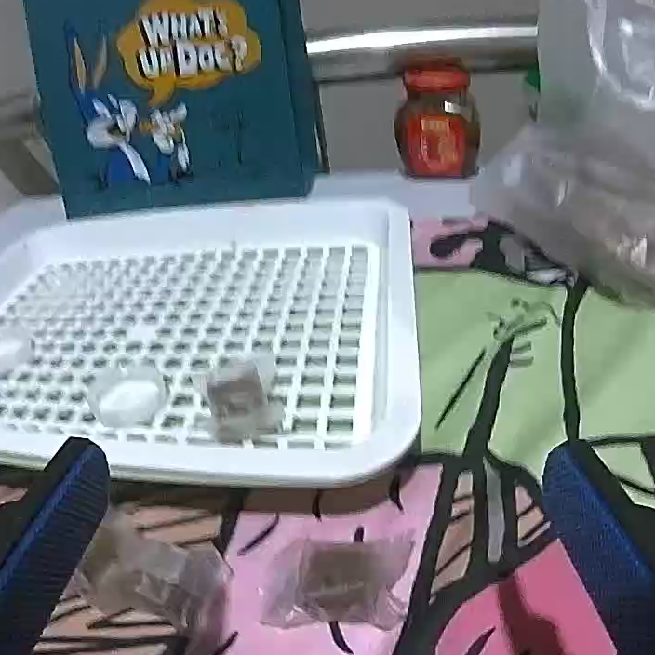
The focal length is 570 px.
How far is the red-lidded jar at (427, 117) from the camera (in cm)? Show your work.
Physical span ≈ 7.9 cm
Opposite edges: (395, 117), (478, 117)
Apparent span = 478 - 395 = 83 px
Distance = focal length × physical span / apparent span = 570 × 7.9 / 83 = 54.3 cm
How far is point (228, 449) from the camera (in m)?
0.21
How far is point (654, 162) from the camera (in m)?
0.30
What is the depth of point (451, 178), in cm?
53.4
